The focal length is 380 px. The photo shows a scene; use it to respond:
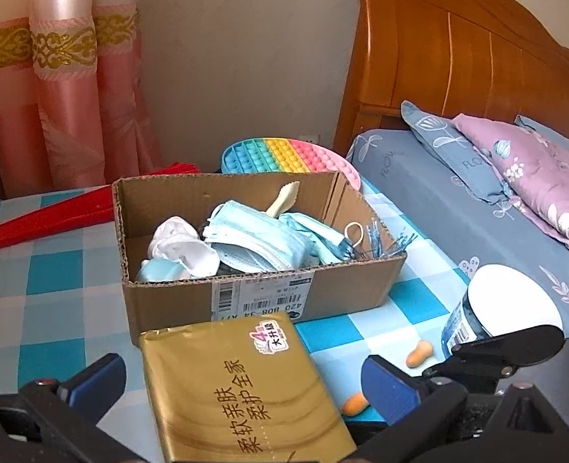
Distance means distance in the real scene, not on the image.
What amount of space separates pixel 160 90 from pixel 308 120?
20.37 inches

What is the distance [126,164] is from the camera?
627 millimetres

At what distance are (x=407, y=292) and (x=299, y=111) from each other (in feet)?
3.308

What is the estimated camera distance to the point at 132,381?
0.785 feet

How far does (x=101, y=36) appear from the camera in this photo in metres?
0.466

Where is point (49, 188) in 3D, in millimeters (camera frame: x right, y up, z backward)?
(-372, 77, -524)

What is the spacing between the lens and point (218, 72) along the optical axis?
3.532 feet

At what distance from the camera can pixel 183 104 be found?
108.8 cm

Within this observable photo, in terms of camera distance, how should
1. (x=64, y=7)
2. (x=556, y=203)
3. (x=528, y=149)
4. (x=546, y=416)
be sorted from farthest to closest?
(x=528, y=149) → (x=556, y=203) → (x=64, y=7) → (x=546, y=416)

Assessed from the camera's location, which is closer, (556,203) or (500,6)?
(556,203)

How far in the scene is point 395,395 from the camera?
0.108m

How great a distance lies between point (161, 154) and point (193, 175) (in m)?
0.886

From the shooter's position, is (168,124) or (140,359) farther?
(168,124)

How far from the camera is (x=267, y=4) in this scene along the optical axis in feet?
3.292

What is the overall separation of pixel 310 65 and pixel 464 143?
54.3 centimetres

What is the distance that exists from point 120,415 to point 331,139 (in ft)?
4.233

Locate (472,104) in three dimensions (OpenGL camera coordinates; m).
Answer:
(0.733, 0.499, -1.289)

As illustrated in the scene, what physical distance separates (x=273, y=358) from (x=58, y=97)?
42.7 cm

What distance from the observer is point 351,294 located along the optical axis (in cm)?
31.4

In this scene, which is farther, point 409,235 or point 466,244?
point 466,244

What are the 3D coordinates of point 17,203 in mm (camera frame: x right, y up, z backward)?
(-324, 43, -383)

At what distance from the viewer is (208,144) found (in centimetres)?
120.3

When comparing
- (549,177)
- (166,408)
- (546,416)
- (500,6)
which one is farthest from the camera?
(500,6)
